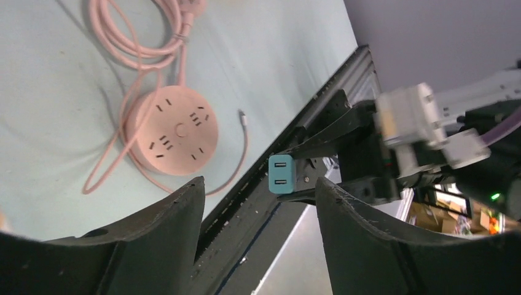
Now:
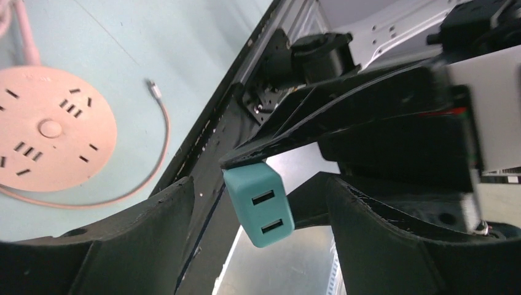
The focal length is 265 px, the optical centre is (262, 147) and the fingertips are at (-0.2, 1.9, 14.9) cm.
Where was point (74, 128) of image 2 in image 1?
[194, 133]
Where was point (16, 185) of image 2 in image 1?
[153, 163]
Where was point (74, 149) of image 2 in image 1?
[190, 148]
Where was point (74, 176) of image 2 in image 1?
[185, 167]
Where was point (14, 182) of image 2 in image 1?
[153, 161]
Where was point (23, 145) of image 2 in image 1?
[164, 137]
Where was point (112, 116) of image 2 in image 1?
[216, 131]
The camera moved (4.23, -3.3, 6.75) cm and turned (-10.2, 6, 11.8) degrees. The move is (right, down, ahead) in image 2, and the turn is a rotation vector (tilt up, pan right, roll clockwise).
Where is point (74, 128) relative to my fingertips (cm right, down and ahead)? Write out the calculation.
In image 1: (194, 133)
Lens distortion: small
With the camera's turn undone = (194, 133) rotated by (10.2, -6, -11.8) degrees = (155, 102)
Shift in x = 155 - 74 = 81 px
Pixels from centre = 155 - 262 = -107 px
Depth = (focal length * move right - pixels from centre * move ahead) / shift = (265 * 4.23 - (-107) * 6.75) / 81 = (1120.95 - (-722.25)) / 81 = 1843.2 / 81 = 22.8 cm
Right of the camera: about -16.4 cm
Down from the camera: about -1.7 cm
From the fingertips = (right, down, depth) - fingertips = (-16.4, -1.7, 22.8) - (-0.2, 1.9, 14.9) = (-16.2, -3.6, 7.9) cm
Would closing now pinch that exact spot? no
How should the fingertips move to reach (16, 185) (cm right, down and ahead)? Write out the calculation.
In image 1: (153, 163)
Lens distortion: small
With the camera's turn undone = (153, 163) rotated by (10.2, -6, -11.8) degrees = (120, 142)
Shift in x = 120 - 16 = 104 px
Pixels from centre = 120 - 262 = -142 px
Depth = (focal length * move right - pixels from centre * move ahead) / shift = (265 * 4.23 - (-142) * 6.75) / 104 = (1120.95 - (-958.5)) / 104 = 2079.45 / 104 = 20.0 cm
Right of the camera: about -18.8 cm
Down from the camera: about 2.9 cm
From the fingertips = (right, down, depth) - fingertips = (-18.8, 2.9, 20.0) - (-0.2, 1.9, 14.9) = (-18.6, 1.0, 5.1) cm
Would closing now pinch that exact spot? no
